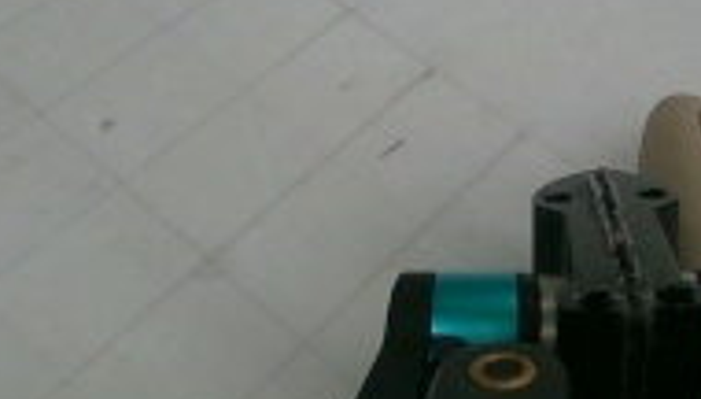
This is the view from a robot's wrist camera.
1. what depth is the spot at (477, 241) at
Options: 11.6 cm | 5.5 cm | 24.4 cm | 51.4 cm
11.6 cm
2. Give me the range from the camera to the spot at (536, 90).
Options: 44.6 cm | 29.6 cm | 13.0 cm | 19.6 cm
13.0 cm
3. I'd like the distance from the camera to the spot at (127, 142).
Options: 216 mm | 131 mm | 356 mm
131 mm
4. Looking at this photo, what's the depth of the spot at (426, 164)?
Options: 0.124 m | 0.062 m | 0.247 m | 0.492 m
0.124 m
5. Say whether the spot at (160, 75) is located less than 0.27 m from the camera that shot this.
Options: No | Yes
Yes
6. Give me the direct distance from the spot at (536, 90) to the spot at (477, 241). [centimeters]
3.1 cm
